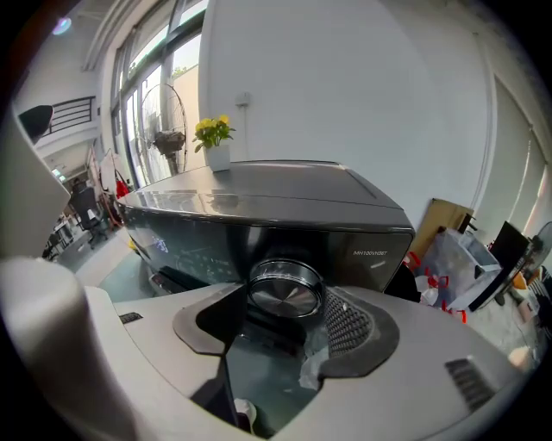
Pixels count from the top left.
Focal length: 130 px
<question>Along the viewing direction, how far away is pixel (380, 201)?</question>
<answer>11.6cm</answer>
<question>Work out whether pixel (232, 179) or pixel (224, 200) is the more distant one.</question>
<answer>Pixel (232, 179)</answer>
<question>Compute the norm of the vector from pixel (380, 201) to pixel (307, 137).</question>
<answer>73.0cm</answer>
